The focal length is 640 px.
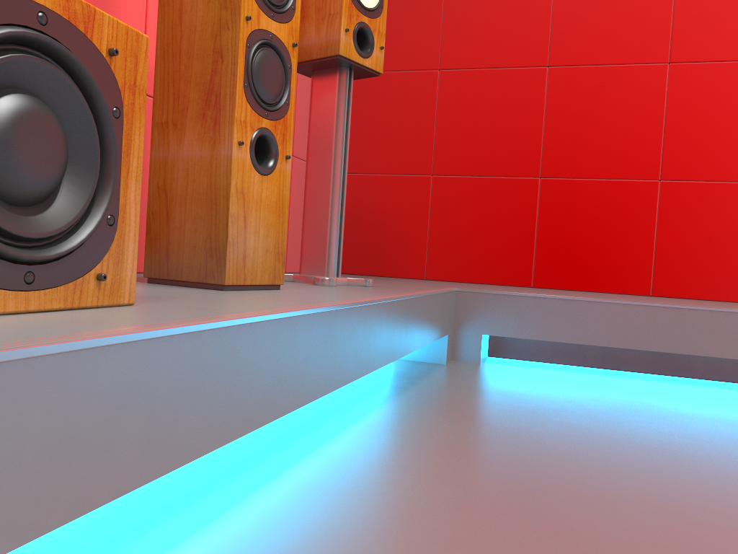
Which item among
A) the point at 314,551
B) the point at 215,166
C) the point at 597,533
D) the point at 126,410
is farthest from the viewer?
the point at 215,166

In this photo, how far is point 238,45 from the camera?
1.27 metres

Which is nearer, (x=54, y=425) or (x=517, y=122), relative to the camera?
(x=54, y=425)

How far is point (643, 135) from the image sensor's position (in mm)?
2763

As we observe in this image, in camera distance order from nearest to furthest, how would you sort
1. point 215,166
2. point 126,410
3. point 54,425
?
1. point 54,425
2. point 126,410
3. point 215,166

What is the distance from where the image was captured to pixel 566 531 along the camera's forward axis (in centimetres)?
82

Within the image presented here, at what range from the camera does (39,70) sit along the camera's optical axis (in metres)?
0.69

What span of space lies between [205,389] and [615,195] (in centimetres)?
249

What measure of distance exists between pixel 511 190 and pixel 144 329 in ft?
8.30

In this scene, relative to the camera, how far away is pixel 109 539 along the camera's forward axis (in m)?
0.72

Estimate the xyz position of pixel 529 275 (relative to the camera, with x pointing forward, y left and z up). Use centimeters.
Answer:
(292, -73, 0)

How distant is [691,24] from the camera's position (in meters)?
2.71

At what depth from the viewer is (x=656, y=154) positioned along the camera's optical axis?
275 centimetres

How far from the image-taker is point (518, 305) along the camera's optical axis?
84.6 inches

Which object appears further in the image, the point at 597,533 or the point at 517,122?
the point at 517,122

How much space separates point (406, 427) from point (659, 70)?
2216mm

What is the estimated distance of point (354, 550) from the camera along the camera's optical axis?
28.7 inches

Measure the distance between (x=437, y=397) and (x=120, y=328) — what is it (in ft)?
3.61

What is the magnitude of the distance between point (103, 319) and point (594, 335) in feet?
5.68

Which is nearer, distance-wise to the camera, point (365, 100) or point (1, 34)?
point (1, 34)

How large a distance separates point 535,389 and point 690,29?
1.87 m

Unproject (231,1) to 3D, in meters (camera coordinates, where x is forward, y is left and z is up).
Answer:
(1.28, 0.27, 0.55)

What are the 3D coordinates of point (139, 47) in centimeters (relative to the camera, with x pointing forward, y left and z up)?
(83, 30, 30)
